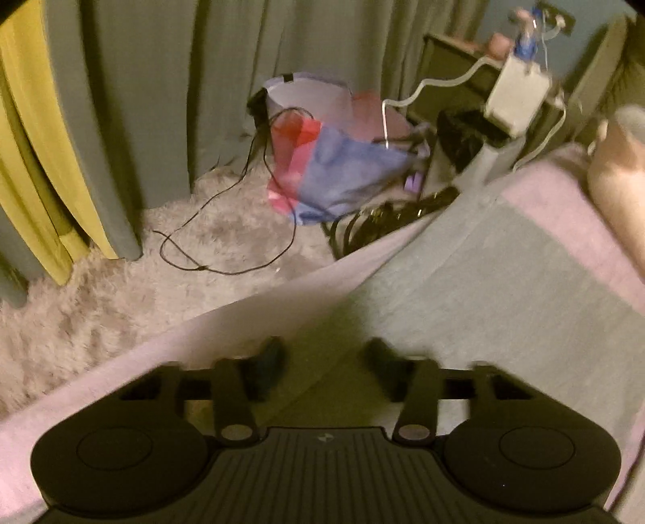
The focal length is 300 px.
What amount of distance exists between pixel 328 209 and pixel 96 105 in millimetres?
623

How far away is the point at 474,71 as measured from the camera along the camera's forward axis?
0.67 meters

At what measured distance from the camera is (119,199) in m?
0.59

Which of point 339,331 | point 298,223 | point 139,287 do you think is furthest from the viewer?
point 298,223

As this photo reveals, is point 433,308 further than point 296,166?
No

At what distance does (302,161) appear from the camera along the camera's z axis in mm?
658

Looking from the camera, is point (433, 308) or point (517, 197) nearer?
point (433, 308)

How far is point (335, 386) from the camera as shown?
0.14 metres

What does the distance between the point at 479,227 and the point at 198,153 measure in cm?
78.7

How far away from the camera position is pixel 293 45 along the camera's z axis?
666mm

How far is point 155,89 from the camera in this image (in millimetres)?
510

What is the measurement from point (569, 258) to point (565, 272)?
2.1 centimetres

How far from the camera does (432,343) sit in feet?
0.50

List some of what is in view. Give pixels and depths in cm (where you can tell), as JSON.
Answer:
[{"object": "thin black cable", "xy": [194, 265]}, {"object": "fluffy pale rug", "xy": [120, 282], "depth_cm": 62.6}]

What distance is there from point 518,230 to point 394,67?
38.10 inches

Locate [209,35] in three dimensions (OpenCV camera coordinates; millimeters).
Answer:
(-283, -575, 503)

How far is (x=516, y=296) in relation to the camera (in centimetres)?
17.5

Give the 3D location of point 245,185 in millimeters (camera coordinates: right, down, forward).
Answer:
(-243, -269, 840)
